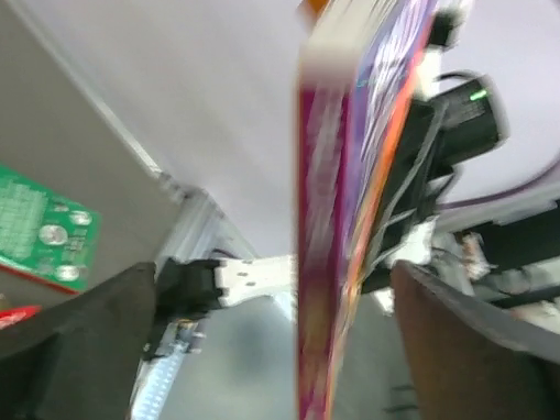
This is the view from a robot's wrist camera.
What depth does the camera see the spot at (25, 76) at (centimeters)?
Looks like 67.3 centimetres.

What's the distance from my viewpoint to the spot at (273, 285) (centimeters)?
67.5 centimetres, roughly.

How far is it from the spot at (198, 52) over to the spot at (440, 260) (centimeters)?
roughly 76.6 centimetres

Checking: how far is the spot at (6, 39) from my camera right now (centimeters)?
Maybe 66.5 centimetres.

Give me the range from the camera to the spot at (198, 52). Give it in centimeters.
Depth: 78.3 centimetres.

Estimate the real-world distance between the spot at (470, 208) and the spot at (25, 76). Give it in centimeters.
My estimate is 85.9 centimetres.

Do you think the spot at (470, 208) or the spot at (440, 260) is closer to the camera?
The spot at (470, 208), by the look of it.

